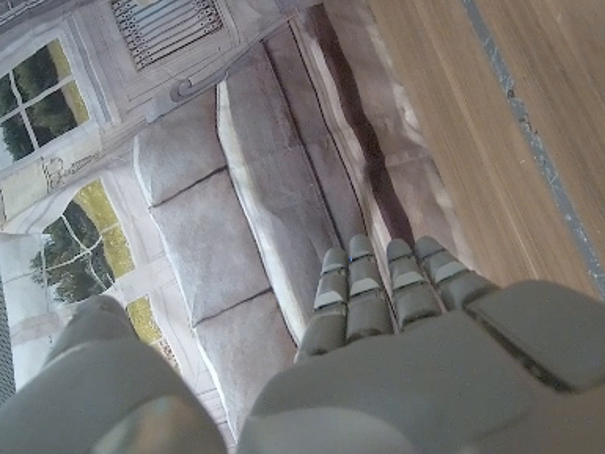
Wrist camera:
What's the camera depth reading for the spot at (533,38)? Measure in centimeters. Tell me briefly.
I'd say 24.0 centimeters.

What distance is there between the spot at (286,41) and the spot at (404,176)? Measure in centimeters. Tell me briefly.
About 27.8 centimeters.

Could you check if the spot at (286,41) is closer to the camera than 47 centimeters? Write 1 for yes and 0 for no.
0

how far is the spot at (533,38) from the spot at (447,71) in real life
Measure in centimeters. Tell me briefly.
I get 16.0 centimeters.

